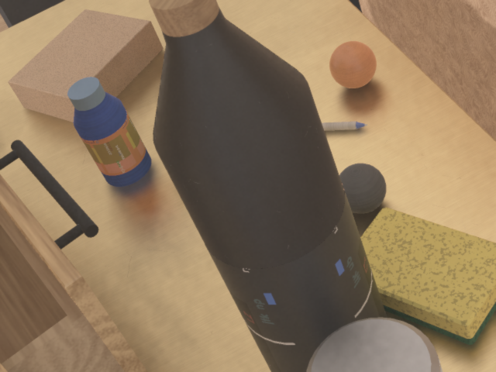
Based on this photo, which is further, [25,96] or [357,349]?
[25,96]

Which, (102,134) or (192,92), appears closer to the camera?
(192,92)

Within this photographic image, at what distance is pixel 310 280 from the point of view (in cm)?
51.1

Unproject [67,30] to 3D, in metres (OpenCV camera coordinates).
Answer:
(-0.199, -0.171, 0.990)

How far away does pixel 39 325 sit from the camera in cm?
72.1

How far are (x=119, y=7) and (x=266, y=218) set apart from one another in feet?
2.162

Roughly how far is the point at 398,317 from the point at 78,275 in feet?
0.780

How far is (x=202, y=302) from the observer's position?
2.316ft

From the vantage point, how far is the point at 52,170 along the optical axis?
0.886 m

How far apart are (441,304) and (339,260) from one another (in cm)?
12.3

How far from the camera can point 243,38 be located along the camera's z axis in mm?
445

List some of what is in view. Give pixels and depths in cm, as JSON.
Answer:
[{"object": "bottle", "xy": [260, 184], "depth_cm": 45.6}, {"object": "sponge", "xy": [432, 273], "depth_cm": 62.6}]

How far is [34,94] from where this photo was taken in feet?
3.078

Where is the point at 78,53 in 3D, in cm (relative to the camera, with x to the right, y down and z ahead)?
(-17.8, -13.9, 94.8)

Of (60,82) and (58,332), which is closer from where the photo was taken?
(58,332)

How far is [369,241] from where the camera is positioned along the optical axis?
66.4 cm

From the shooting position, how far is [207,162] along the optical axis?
448 mm

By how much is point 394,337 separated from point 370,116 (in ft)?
1.100
